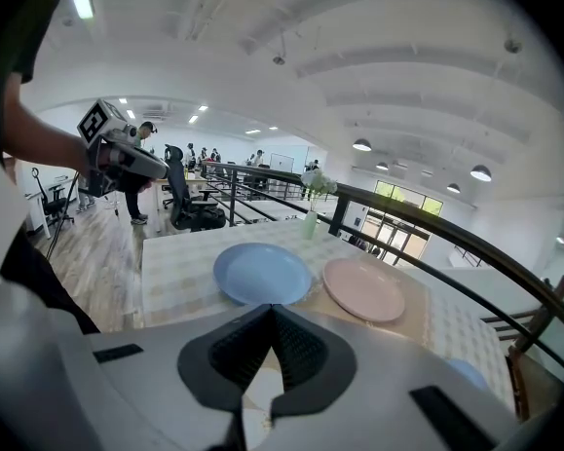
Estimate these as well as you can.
What's the distance to pixel (161, 259) from the camera position? -> 1.1 ft.
Is pixel (294, 354) farther from the camera than pixel (264, 181), or is it the other way around? -> Pixel (264, 181).
pixel (160, 182) further than 2 ft from cam -> Yes.
I'm trying to figure out if pixel (194, 256) or pixel (341, 178) is closer to the camera. Which? -> Pixel (194, 256).
Report the point-to-point distance between pixel (348, 164) and pixel (160, 182). -> 20.9 ft.
depth of pixel (348, 164) -> 18.8 ft.
Not the pixel distance, the real one: how far is pixel (194, 256) from pixel (161, 259)? -> 0.3 ft.
